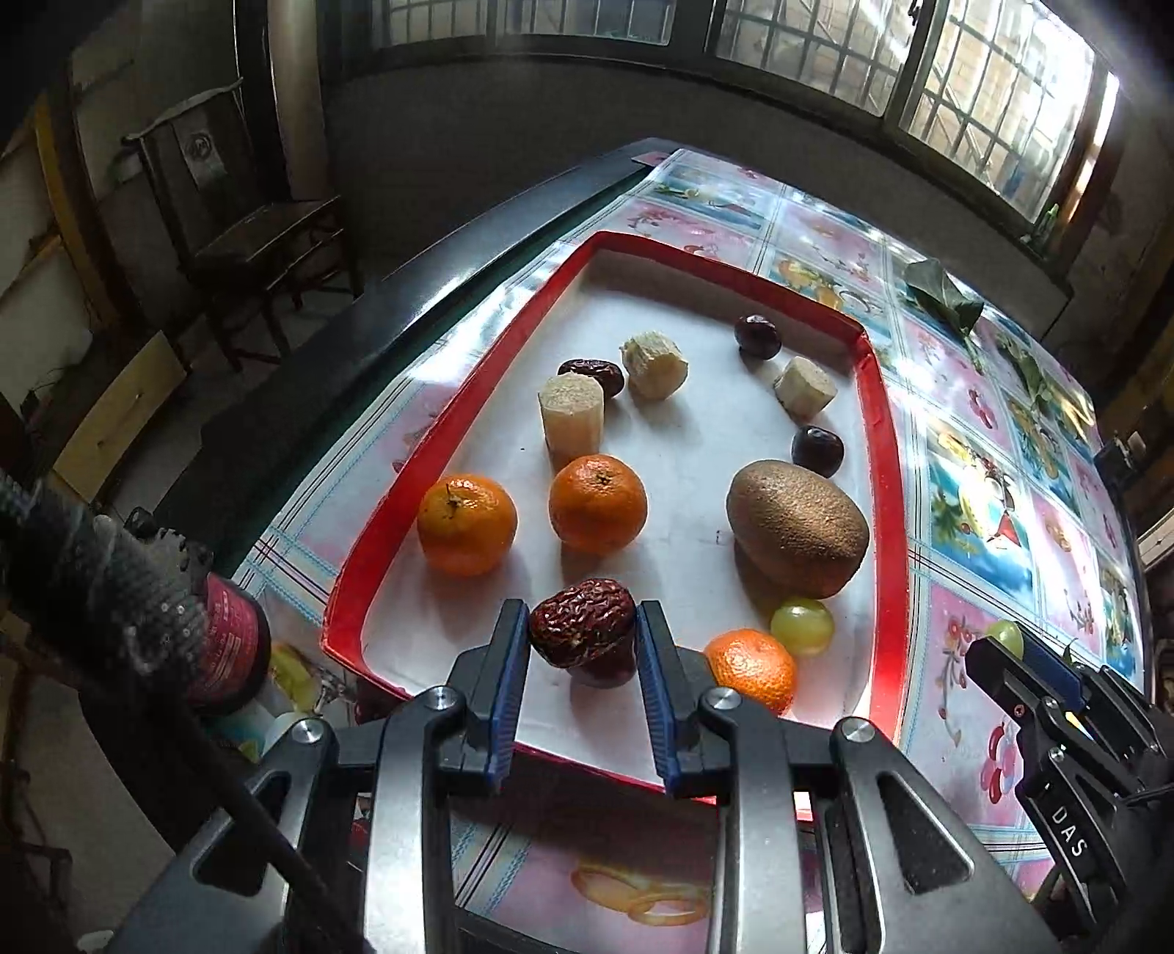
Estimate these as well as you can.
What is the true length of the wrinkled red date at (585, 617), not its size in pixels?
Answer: 2.9 cm
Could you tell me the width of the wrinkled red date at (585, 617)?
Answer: 2.0 cm
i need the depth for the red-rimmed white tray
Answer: 15.4 cm
